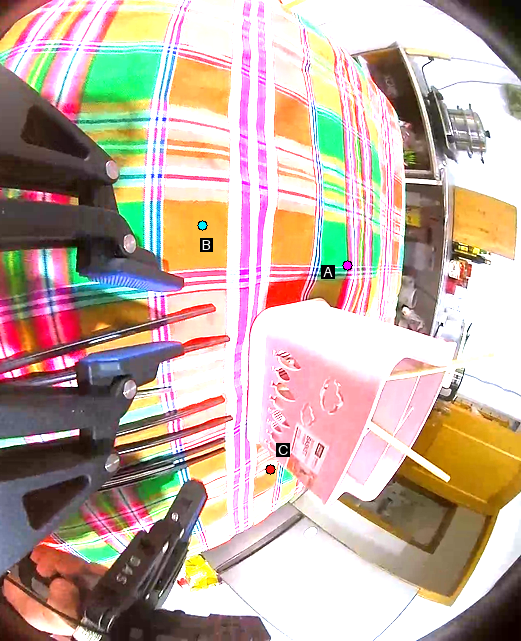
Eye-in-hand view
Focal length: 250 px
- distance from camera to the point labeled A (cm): 23.3
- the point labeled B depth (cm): 14.2
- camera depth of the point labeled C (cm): 28.3
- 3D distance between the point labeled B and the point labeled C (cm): 30.2
